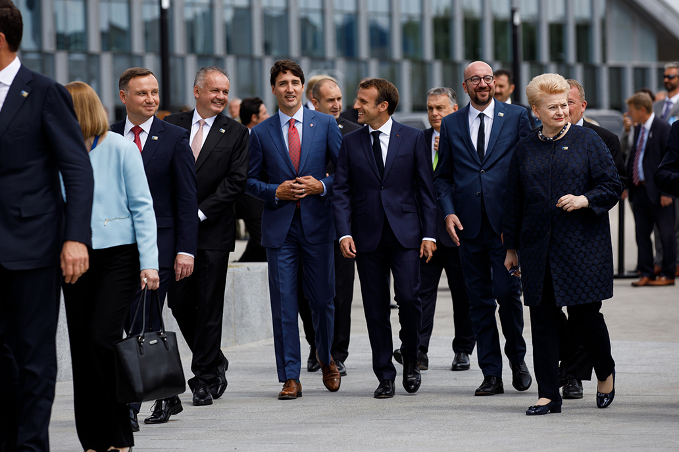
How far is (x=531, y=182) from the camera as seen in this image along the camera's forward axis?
12.4 metres

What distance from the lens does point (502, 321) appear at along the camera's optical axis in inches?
553

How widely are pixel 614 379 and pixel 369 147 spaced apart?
2.31 meters

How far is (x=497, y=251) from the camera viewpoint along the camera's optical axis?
549 inches

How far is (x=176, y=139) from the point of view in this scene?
12.9 metres

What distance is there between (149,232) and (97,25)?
69922mm

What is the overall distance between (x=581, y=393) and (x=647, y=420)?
1666 mm

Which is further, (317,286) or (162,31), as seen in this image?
(162,31)

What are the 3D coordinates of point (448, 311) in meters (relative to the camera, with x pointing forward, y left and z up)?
(22.64, -1.21, -0.94)

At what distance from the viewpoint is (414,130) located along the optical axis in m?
14.2

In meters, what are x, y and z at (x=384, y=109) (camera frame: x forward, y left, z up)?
(14.22, -0.31, 0.81)

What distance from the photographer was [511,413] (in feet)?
40.7

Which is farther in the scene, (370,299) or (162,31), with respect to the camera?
(162,31)

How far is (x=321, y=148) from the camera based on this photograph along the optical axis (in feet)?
48.0

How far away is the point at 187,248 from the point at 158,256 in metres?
0.19

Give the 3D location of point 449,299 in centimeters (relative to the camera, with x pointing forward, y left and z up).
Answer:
(2458, -133, -89)

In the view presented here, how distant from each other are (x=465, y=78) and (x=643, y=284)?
11741 millimetres

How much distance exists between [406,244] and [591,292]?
1.99 metres

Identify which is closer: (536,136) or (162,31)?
(536,136)

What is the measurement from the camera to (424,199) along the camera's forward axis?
13992mm

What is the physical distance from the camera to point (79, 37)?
7875cm
